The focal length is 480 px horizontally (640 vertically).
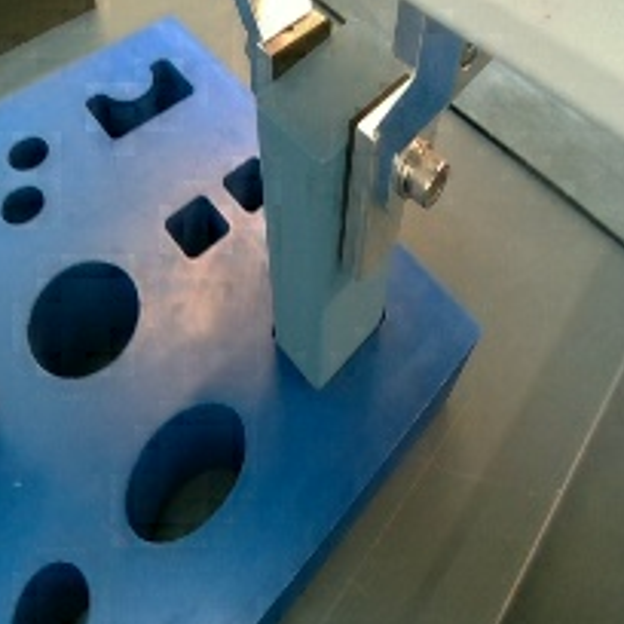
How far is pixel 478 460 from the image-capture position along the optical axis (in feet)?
0.76

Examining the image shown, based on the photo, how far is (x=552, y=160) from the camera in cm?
32.0

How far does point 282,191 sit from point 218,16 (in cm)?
29.3

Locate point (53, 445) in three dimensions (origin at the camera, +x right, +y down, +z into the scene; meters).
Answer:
(-0.092, 0.035, 0.166)

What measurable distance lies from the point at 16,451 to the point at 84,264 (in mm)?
65

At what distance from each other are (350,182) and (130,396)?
10.6 centimetres

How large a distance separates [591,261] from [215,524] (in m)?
0.26

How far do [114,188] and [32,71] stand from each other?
17.3 centimetres

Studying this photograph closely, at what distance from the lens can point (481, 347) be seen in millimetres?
262

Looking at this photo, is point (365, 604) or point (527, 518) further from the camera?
point (527, 518)

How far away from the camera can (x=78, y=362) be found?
225 mm

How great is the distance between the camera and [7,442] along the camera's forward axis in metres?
0.17

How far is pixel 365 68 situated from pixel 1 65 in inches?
12.60

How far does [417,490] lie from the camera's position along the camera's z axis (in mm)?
223

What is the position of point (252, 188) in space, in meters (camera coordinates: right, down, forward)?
(-0.031, -0.049, 0.250)

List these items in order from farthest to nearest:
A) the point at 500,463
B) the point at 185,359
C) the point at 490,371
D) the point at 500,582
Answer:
1. the point at 490,371
2. the point at 500,463
3. the point at 500,582
4. the point at 185,359

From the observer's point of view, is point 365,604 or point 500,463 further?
point 500,463

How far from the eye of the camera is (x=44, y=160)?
0.24 meters

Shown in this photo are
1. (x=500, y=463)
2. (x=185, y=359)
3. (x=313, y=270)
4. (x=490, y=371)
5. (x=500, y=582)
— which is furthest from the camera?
(x=490, y=371)

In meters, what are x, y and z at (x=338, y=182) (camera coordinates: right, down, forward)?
(0.007, -0.025, 0.124)

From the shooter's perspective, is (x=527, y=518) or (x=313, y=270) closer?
(x=313, y=270)

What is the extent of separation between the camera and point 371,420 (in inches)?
7.20

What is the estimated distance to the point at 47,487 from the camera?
0.524 ft
